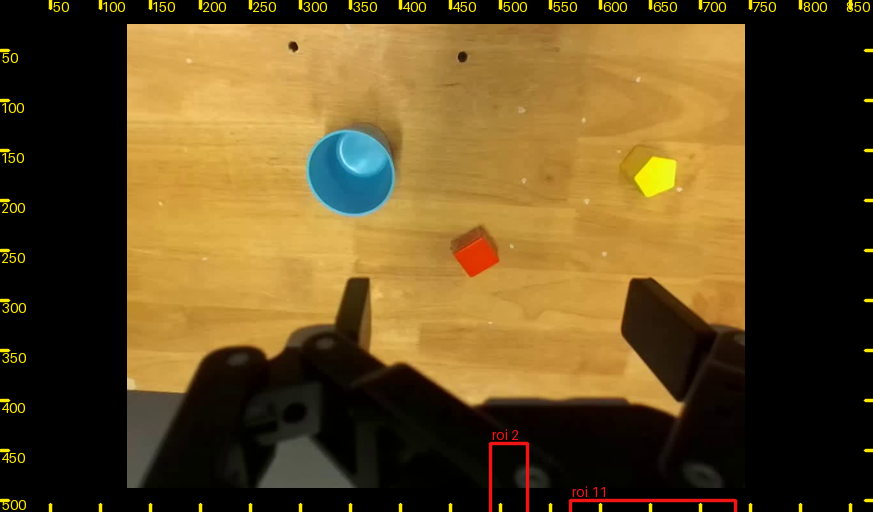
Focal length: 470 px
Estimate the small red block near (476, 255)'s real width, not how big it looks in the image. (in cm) Around 4.6 centimeters.
